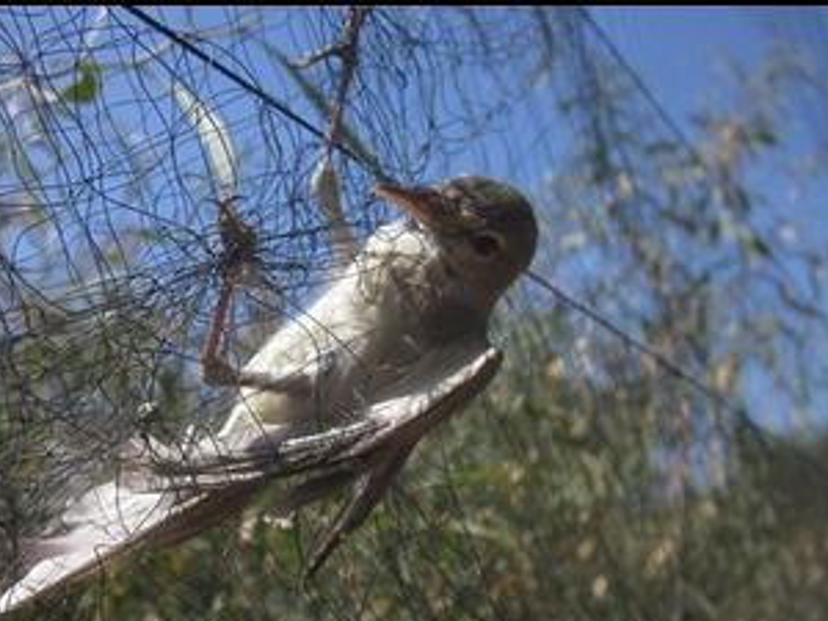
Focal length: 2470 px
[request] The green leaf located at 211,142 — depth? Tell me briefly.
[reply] Depth: 0.444 m.
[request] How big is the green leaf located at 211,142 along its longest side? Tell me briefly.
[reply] It measures roughly 0.022 m.
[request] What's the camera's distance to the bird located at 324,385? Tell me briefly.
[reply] The depth is 0.478 m.
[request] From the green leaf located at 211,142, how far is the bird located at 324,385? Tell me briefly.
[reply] approx 0.059 m
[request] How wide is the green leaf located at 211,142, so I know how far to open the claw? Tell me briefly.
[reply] 0.005 m wide.
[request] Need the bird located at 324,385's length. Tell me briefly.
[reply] Approximately 0.128 m.
